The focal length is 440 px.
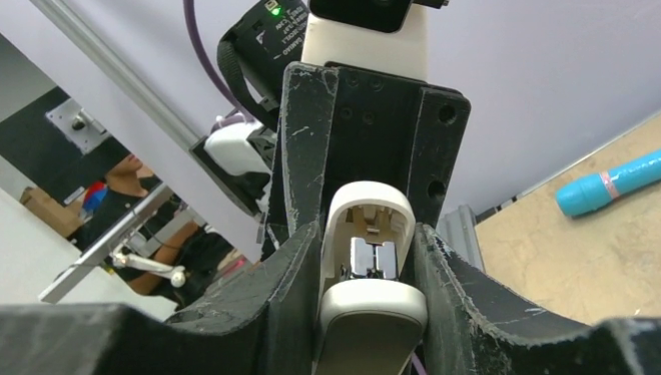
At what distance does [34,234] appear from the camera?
2.732 meters

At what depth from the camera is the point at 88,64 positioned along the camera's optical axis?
92.5 centimetres

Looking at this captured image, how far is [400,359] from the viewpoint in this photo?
12.0 centimetres

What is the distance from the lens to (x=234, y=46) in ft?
0.827

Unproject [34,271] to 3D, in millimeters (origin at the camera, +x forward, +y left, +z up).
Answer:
(2599, 1653, -469)

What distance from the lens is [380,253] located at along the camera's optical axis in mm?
132

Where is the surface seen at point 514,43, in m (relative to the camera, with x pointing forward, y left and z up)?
(0.627, -0.277, 0.217)

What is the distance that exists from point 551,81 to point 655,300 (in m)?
0.372

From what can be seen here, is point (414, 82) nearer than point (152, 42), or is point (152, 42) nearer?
point (414, 82)

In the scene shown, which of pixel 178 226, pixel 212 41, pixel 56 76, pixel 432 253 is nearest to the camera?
pixel 432 253

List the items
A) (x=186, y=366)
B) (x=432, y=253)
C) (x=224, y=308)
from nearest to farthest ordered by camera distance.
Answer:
(x=186, y=366) < (x=224, y=308) < (x=432, y=253)

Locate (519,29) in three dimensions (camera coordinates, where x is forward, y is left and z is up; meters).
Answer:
(0.617, -0.281, 0.235)

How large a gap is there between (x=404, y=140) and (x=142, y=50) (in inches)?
26.84

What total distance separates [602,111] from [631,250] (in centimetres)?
28.9

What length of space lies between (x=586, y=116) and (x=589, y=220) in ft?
0.705

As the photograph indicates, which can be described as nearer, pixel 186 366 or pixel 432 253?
pixel 186 366

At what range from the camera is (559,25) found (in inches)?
23.76

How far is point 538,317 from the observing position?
0.069 m

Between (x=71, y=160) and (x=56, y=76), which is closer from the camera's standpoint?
(x=56, y=76)

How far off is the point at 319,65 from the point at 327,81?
0.083 ft

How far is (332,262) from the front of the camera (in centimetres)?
14.8

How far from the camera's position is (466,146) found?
2.349 ft

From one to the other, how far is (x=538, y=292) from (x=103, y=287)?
2.759 m
